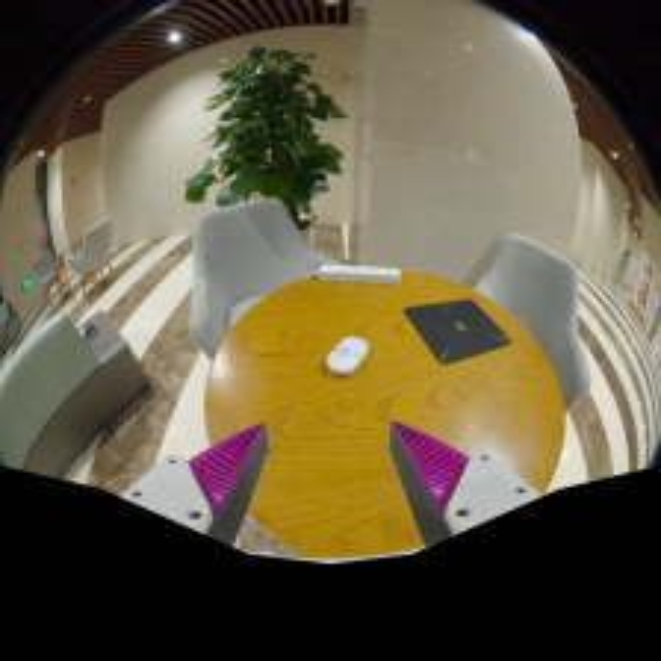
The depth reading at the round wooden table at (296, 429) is 39.4 centimeters.
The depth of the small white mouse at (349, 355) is 48.9 centimeters.
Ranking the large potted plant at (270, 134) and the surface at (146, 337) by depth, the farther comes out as the surface at (146, 337).
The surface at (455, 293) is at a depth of 71.3 centimeters.
